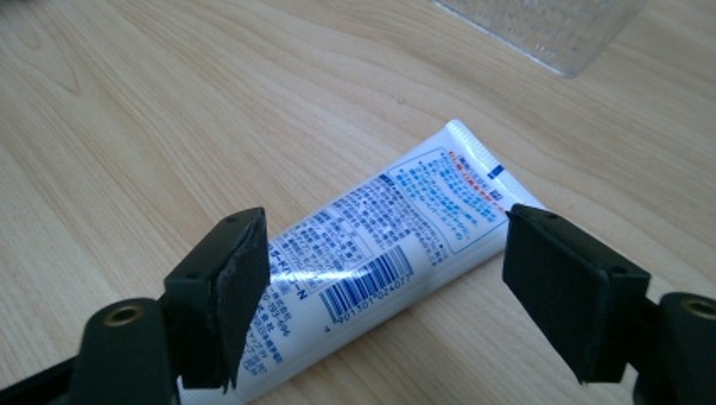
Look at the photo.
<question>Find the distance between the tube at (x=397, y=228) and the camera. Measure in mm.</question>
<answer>127</answer>
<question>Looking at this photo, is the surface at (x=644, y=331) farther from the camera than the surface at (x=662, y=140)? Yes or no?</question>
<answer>no</answer>
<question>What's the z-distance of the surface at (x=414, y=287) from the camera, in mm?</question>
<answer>126</answer>
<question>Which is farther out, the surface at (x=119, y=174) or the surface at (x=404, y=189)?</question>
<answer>surface at (x=119, y=174)</answer>
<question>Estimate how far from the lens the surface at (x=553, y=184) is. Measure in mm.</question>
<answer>162</answer>
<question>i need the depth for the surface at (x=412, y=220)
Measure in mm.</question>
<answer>130</answer>
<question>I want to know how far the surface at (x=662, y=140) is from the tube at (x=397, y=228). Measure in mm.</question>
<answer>141</answer>
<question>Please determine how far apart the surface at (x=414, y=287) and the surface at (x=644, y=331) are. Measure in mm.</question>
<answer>71</answer>
